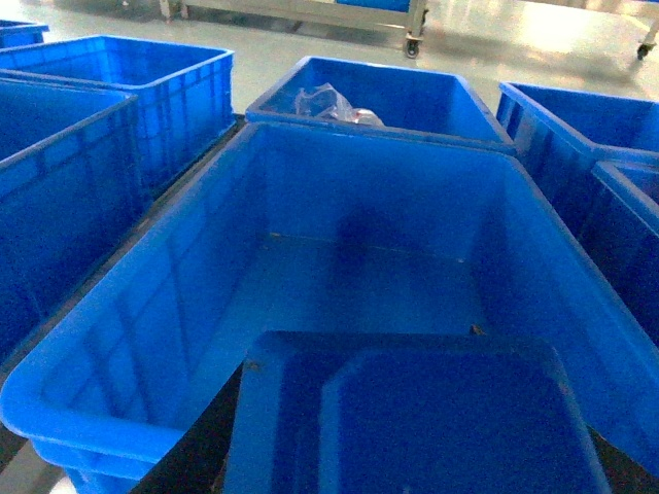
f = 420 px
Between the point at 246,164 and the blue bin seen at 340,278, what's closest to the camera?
Going with the point at 246,164.
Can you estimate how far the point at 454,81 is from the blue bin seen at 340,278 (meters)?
I get 0.595 m.
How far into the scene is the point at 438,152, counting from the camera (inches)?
The camera is 20.1 in from the point at 438,152.
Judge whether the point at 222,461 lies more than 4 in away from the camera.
No.
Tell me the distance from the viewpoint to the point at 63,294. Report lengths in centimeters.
Roughly 44.1 cm from the viewpoint.
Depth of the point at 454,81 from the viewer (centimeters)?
Approximately 88.8 cm.
